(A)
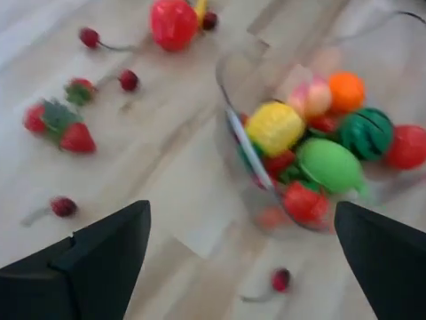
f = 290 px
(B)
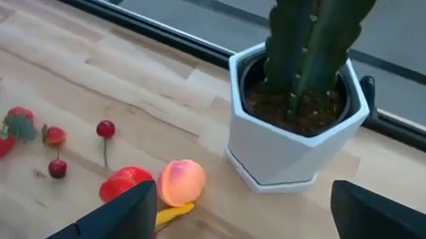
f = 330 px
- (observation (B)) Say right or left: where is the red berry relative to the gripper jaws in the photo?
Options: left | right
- left
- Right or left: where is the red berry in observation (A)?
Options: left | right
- left
